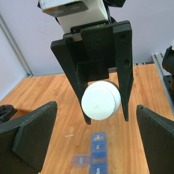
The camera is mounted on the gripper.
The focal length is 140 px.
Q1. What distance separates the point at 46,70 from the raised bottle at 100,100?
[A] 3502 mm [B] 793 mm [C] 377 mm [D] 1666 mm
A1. B

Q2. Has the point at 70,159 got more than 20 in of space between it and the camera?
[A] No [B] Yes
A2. A

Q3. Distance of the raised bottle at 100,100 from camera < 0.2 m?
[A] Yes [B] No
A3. A

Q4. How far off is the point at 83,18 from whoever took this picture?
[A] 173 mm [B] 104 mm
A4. A

